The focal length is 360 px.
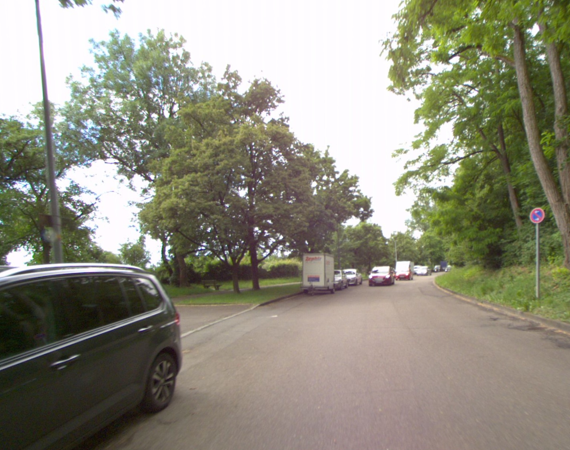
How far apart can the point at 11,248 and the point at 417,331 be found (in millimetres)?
20857

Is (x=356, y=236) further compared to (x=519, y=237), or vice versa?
(x=356, y=236)

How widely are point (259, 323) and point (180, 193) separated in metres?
7.97

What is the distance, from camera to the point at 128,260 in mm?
37983

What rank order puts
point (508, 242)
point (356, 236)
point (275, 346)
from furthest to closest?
1. point (356, 236)
2. point (508, 242)
3. point (275, 346)

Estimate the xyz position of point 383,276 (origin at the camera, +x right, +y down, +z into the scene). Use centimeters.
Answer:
(841, 429, 2927)

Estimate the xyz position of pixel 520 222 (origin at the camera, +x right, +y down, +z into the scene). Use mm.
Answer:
(11944, -202, 16931)

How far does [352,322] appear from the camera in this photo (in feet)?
32.2

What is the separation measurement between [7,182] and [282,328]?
64.6 ft

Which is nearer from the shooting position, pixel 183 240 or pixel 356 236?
pixel 183 240

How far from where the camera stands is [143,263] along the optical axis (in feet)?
125

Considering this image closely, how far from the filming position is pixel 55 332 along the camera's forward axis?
3.07 m

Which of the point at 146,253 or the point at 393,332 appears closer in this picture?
the point at 393,332

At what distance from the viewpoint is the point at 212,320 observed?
38.8ft

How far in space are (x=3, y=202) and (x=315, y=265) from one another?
20.6 meters

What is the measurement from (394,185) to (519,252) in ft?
23.3

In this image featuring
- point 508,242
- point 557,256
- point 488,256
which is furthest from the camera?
point 488,256

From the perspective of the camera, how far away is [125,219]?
33334 millimetres

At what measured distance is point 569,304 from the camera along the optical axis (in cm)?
789

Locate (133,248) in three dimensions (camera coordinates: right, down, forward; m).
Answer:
(-14.32, 2.54, 38.47)

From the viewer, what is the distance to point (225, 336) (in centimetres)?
911

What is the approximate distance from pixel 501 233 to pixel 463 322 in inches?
452

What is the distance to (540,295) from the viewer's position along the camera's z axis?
946cm
